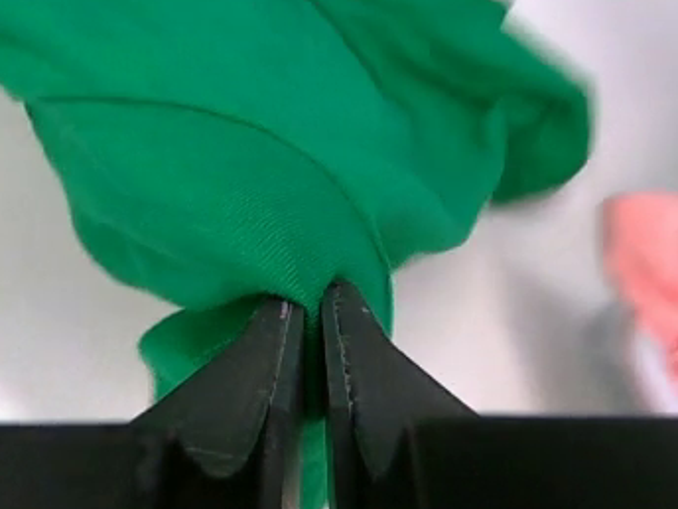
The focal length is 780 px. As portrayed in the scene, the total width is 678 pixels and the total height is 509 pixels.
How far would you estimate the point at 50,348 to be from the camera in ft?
1.240

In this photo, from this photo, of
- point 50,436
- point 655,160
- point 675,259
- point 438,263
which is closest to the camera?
point 50,436

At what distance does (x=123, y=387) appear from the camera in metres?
0.388

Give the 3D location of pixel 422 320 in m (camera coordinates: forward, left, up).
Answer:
(0.441, -0.047, -0.036)

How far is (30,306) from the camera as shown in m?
0.376

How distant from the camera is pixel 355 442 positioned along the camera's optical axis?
0.076 meters

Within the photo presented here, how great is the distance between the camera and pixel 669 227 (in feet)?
1.172

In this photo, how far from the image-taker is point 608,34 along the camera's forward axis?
1.620ft

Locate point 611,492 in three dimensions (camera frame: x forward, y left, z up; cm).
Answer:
(3.2, -1.1, -1.0)

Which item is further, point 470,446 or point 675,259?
point 675,259

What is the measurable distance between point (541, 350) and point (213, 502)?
16.91 inches

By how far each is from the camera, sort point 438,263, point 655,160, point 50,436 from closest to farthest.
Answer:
point 50,436 → point 438,263 → point 655,160

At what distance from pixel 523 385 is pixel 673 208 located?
0.146 metres

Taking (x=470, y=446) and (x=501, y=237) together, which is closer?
(x=470, y=446)

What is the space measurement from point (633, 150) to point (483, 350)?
164 mm

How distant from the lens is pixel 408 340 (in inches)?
17.21

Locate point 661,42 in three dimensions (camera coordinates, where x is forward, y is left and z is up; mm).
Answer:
(507, -213, 140)

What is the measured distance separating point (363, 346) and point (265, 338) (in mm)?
14

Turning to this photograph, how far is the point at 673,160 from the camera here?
50.2cm

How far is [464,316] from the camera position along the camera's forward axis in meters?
0.449

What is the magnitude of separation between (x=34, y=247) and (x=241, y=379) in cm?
31.6

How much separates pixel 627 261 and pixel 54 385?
278 millimetres
